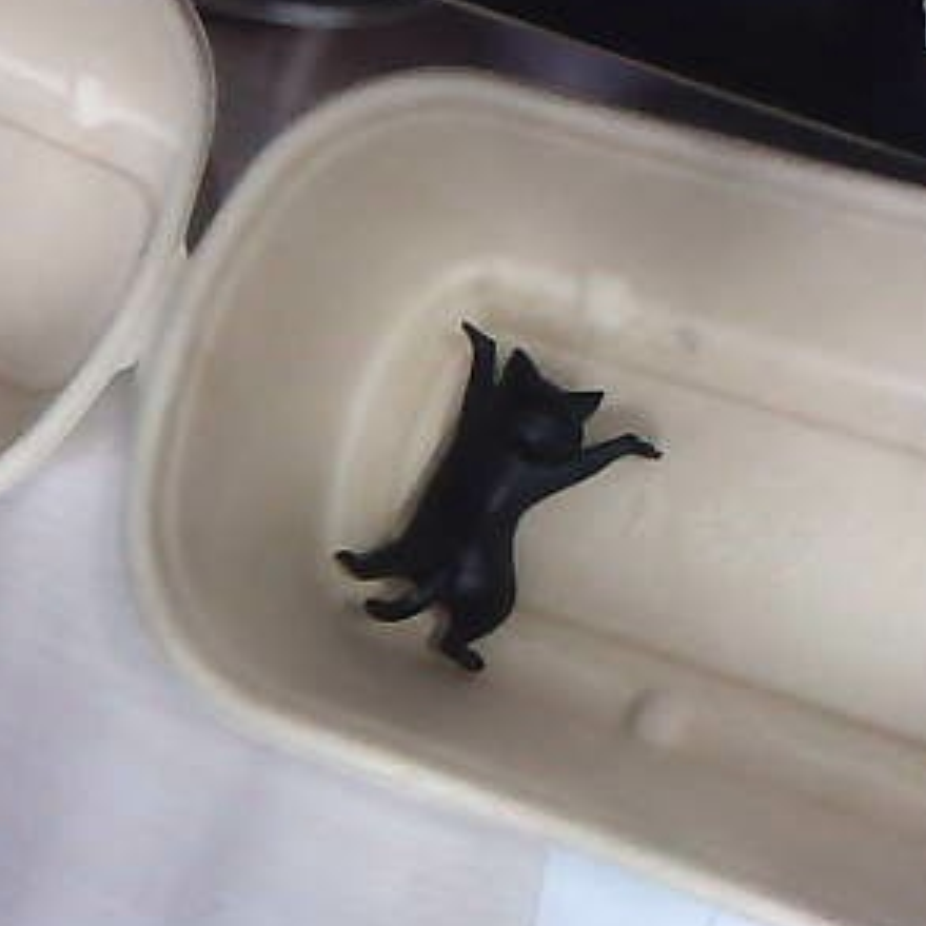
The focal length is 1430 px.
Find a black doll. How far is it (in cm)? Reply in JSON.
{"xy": [478, 504], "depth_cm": 26.1}
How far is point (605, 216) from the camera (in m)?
0.254
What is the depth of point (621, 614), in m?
0.269
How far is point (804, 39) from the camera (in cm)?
23.9
